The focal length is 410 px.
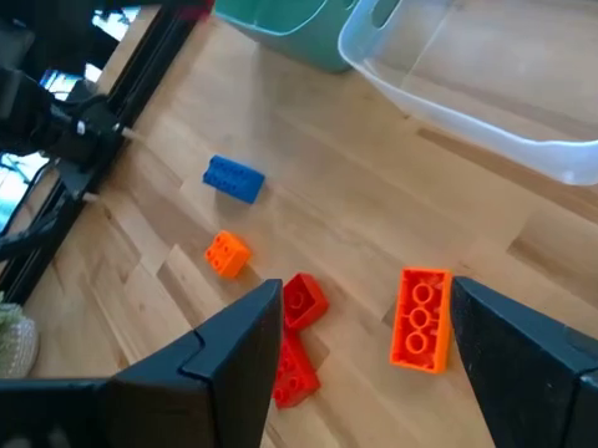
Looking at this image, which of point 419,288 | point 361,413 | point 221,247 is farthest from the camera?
point 221,247

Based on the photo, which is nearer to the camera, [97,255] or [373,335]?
[373,335]

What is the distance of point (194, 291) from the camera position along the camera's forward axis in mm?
425

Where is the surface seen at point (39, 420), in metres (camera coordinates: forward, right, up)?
(0.038, -0.023, -0.018)

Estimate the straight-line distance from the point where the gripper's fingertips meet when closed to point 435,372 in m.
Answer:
0.169

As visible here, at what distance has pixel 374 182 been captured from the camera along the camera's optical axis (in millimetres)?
335

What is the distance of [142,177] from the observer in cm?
54.5

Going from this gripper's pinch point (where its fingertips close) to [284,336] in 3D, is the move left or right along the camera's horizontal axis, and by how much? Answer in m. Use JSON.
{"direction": "left", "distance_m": 0.030}

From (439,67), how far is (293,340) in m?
0.253

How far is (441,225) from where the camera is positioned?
0.951ft

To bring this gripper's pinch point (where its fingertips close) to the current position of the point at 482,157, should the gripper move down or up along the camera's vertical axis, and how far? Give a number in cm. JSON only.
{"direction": "up", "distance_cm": 6.8}

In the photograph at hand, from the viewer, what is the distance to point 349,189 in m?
0.347

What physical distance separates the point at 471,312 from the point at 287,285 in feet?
0.827

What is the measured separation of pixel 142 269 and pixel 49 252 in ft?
0.744

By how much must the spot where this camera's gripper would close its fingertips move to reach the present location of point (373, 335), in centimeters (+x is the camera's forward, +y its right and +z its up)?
(19.1, 3.6, -6.4)

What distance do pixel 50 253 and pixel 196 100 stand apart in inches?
12.77

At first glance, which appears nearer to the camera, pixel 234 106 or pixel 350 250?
pixel 350 250

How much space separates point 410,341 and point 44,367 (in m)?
0.514

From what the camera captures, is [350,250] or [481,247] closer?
[481,247]

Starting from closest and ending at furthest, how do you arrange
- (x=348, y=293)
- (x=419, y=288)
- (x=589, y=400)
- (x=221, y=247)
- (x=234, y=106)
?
(x=589, y=400) → (x=419, y=288) → (x=348, y=293) → (x=221, y=247) → (x=234, y=106)

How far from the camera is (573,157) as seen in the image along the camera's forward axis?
19.7 centimetres

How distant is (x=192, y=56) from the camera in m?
0.562

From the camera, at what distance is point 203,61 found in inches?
21.31

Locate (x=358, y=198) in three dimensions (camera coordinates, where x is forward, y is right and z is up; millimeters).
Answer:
(340, 51, 22)

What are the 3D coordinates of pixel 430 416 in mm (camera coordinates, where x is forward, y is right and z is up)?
(258, 87, -127)

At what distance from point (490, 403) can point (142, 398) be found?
0.233ft

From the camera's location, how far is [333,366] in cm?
31.0
